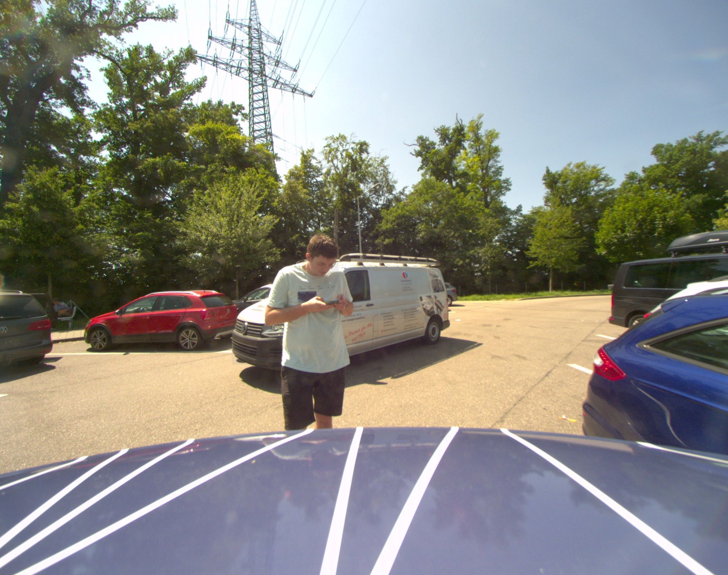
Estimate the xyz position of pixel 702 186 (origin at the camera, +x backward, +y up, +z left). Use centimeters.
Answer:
(-5072, 1798, -6000)

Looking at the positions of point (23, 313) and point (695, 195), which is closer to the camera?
point (23, 313)

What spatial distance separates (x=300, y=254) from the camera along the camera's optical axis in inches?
904

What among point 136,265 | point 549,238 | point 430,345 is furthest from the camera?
point 549,238

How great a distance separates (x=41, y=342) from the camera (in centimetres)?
565

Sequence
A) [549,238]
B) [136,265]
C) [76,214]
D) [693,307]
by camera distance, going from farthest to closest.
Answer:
[549,238]
[136,265]
[76,214]
[693,307]

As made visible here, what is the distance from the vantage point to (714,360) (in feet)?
4.44

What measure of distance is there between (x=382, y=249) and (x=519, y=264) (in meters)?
19.6

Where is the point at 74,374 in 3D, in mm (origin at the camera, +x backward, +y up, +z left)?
(-5648, -1760, 5894)

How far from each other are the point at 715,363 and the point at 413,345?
6149 mm

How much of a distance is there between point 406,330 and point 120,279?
70.3 feet

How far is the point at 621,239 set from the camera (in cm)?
2499

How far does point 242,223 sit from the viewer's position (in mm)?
17148

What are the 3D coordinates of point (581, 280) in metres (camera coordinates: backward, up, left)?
(-36.48, 0.86, -27.97)

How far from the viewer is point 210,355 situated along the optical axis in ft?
22.6

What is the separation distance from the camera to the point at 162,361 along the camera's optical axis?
6.48 meters

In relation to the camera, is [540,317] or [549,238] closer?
[540,317]

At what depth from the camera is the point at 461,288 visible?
3257 cm

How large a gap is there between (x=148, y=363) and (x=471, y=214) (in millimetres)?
29899

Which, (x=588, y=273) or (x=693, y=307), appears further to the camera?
(x=588, y=273)

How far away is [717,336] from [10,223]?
18906mm

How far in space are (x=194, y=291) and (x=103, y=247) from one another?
7.21 m

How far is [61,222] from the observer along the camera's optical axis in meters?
11.6
